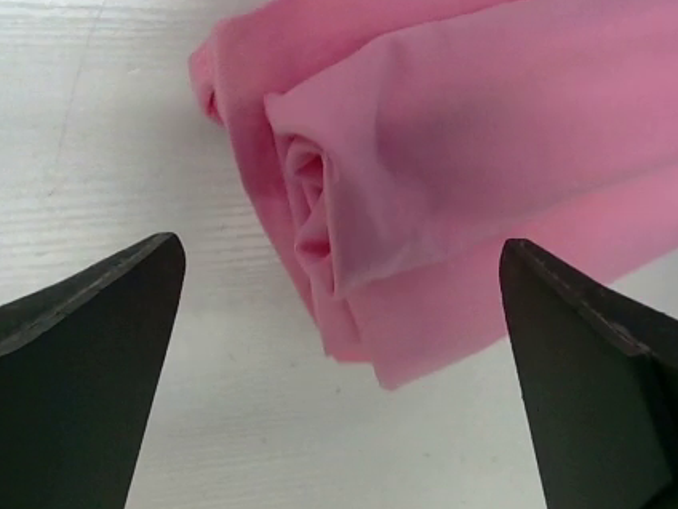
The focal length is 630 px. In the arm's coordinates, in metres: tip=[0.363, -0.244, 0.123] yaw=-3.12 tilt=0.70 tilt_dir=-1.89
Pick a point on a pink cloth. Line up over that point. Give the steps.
Pink cloth: at (582, 71)
Going straight down, the gripper lands at: (306, 199)
Error right in the image ≈ 0.089 m
Error up in the image ≈ 0.038 m
Image right, in the arm's axes = (cos(yaw), sin(yaw)) = (cos(-3.12), sin(-3.12)) = (-1.000, -0.022)
Image up, in the arm's axes = (-sin(yaw), cos(yaw)) = (0.022, -1.000)
Move = error right × image right + error up × image up = 0.089 × (-1.000, -0.022) + 0.038 × (0.022, -1.000) = (-0.088, -0.040) m
New position = tip + move = (0.363, -0.244) + (-0.088, -0.040) = (0.275, -0.284) m
Distance to move = √((-0.088)² + (-0.040)²) = 0.097 m
Lined up before moving (within 0.02 m)? 0.097 ≥ 0.02, so no
